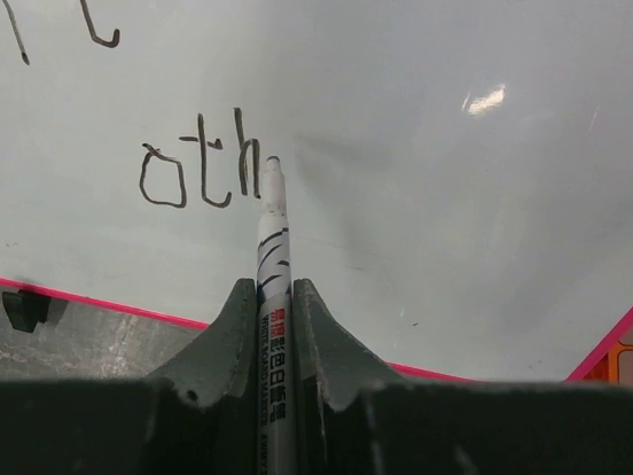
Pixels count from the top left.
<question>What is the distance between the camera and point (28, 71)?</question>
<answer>about 184 millimeters</answer>
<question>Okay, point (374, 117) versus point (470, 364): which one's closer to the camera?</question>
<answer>point (374, 117)</answer>
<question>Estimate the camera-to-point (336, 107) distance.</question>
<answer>about 175 millimeters</answer>
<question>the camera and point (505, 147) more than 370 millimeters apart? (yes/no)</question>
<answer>no</answer>
